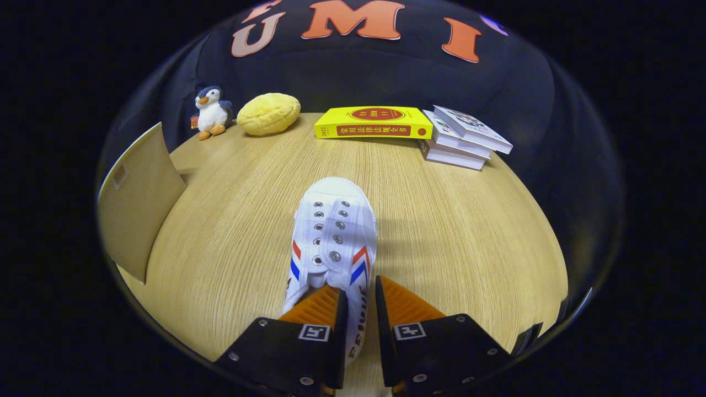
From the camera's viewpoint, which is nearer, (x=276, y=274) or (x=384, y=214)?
(x=276, y=274)

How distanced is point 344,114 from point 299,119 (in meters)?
0.17

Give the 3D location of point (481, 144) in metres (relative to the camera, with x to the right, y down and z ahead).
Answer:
(0.281, -0.163, 0.325)

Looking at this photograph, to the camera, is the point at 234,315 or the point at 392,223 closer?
the point at 234,315

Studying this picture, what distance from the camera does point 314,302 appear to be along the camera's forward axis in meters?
0.10

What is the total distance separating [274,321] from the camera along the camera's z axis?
6.9 cm

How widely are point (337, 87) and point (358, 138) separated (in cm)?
33.5

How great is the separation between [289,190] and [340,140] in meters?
0.20

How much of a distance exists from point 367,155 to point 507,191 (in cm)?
33.3

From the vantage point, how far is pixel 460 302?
0.15 metres

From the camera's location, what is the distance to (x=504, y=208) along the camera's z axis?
0.26 m

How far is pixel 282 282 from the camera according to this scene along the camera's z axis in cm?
16.4

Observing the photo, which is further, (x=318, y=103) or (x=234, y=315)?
(x=318, y=103)

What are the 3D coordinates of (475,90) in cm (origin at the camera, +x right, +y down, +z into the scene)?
(43.0, -49.0, 42.5)

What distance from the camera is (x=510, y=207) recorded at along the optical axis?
269 mm

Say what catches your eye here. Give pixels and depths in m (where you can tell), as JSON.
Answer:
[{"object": "yellow bun-shaped cushion", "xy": [269, 114], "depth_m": 0.342}, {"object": "beige panel", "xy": [140, 204]}, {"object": "white canvas shoe", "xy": [333, 231]}, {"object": "plush penguin", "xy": [212, 112]}, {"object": "yellow book", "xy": [372, 123], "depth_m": 0.353}, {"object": "wooden table", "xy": [452, 231], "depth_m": 0.223}]

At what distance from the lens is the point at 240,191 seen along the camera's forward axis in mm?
253

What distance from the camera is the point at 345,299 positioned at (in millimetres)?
111
